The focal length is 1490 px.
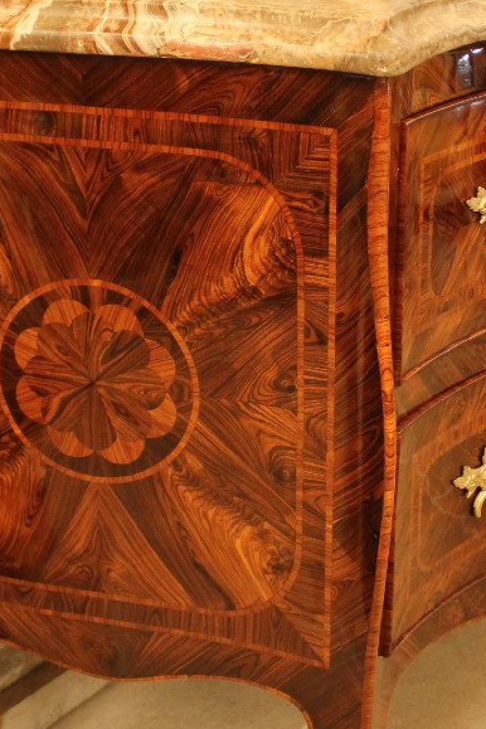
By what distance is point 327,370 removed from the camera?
138cm

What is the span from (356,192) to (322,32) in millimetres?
144

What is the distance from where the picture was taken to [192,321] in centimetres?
142

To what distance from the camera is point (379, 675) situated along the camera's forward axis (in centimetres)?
152

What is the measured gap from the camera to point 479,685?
7.33 ft

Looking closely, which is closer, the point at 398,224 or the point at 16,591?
the point at 398,224

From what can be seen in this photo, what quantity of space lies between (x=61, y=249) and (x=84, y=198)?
6cm

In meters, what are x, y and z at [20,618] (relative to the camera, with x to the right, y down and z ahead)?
(-0.24, 0.27, 1.63)

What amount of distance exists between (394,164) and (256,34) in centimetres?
17

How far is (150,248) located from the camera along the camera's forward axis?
1.41 meters

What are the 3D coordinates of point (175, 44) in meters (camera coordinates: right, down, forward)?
(-0.06, -0.28, 1.30)

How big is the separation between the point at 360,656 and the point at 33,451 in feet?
1.28

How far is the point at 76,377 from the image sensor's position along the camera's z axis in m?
1.49

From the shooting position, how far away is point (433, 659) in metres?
2.30

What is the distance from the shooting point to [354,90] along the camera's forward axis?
1.27m

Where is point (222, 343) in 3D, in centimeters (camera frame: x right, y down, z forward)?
(-2, -2, 141)

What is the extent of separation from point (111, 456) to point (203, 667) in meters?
0.24

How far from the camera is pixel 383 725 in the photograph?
1561 millimetres

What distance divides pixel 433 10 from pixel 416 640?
2.17ft
